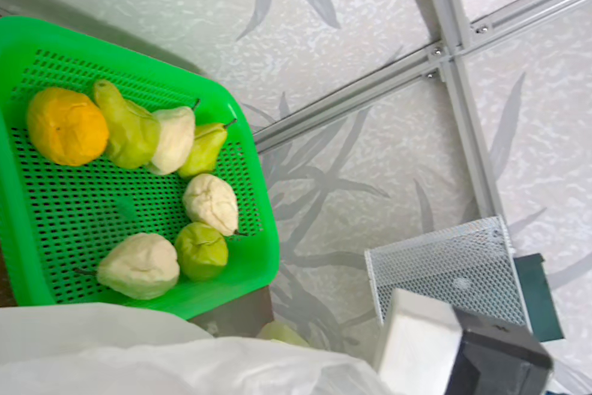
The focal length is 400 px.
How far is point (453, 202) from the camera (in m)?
0.64
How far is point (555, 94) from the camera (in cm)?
57.4
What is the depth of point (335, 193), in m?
0.75
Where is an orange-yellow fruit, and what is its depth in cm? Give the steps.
Location: (65, 118)
Edge pixels: (59, 163), (74, 91)
Apparent size = √((74 − 59)² + (163 − 91)²) = 74 px
Actual size ≈ 6.6 cm
Distance = focal length × actual size ÷ apparent size = 400 × 6.6 ÷ 74 = 35.7 cm
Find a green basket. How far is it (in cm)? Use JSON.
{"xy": [65, 213], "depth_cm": 42.5}
